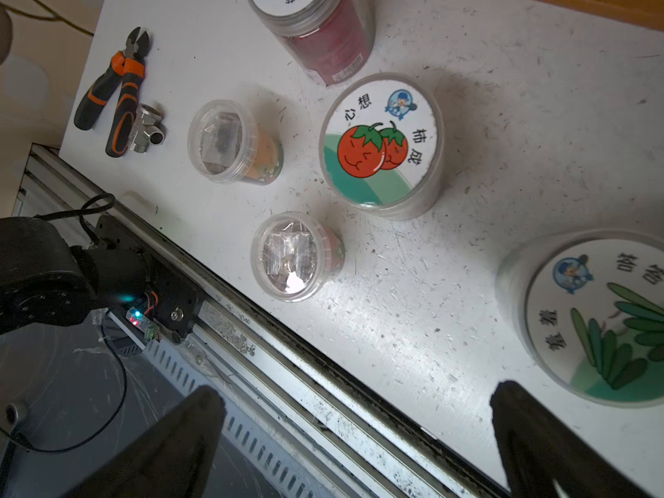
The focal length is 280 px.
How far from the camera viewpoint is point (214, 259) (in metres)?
0.338

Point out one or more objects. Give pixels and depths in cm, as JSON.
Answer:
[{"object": "grass-lid tub", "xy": [619, 318], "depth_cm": 12.8}]

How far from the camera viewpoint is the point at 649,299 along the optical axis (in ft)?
0.407

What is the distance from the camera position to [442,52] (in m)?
0.240

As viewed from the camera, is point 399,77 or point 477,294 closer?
point 399,77

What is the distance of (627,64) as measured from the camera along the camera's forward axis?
18.9cm

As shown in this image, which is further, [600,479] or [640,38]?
[640,38]

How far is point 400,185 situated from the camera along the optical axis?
17.0 centimetres

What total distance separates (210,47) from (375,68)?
0.696ft

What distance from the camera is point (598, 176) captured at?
0.196 metres

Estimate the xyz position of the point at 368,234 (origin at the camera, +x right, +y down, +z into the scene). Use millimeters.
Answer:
(36, -14, 266)

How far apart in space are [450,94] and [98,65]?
489mm

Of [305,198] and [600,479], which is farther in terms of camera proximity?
[305,198]

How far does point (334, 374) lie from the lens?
0.285 metres

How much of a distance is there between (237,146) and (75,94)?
0.440m

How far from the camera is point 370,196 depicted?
17.7 centimetres

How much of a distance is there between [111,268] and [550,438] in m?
0.389

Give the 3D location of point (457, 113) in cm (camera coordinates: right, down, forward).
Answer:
(11.1, -11.1, 23.5)
